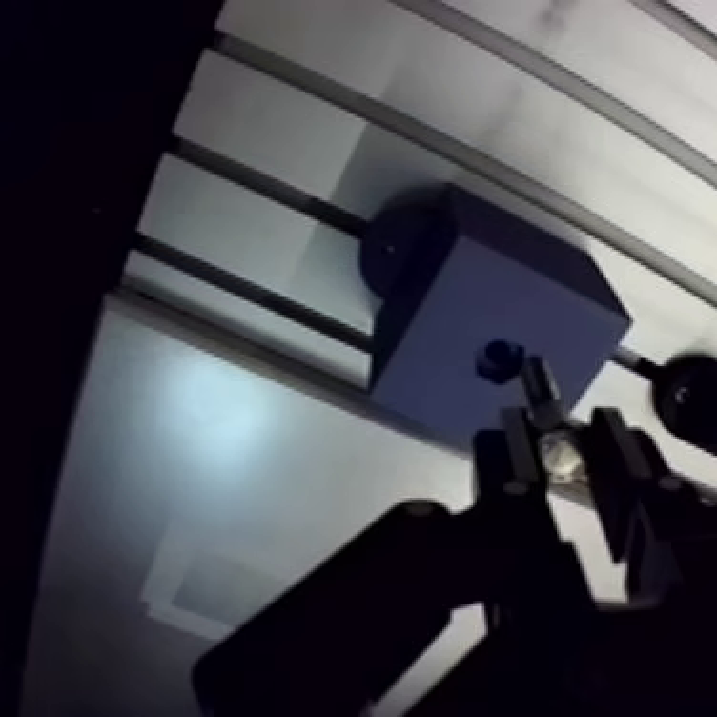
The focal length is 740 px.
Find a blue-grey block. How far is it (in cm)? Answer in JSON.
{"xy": [491, 283], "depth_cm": 25.9}
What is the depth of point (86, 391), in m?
0.34
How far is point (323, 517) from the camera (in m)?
0.38
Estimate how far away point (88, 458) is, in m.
0.36
